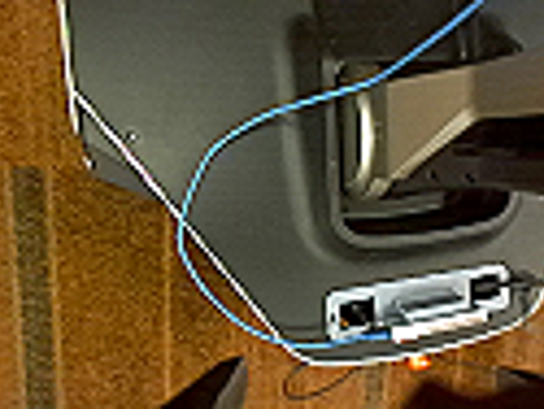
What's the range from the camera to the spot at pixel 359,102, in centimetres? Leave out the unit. 31.4
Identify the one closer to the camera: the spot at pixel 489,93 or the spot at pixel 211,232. spot at pixel 489,93
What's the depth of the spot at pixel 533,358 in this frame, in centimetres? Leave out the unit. 88.4
